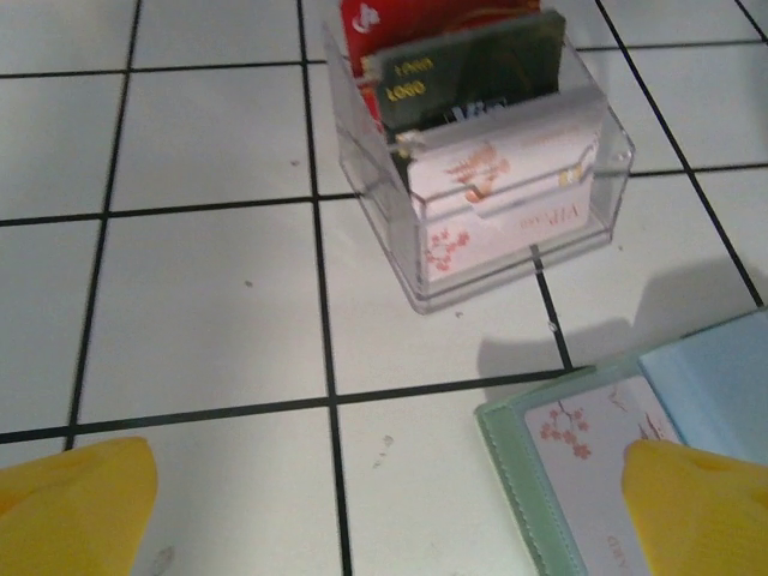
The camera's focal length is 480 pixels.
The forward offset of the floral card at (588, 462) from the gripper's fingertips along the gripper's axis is 2.3 inches.
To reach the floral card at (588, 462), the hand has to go right.
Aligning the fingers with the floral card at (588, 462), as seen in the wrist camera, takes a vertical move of 2.5 inches down.
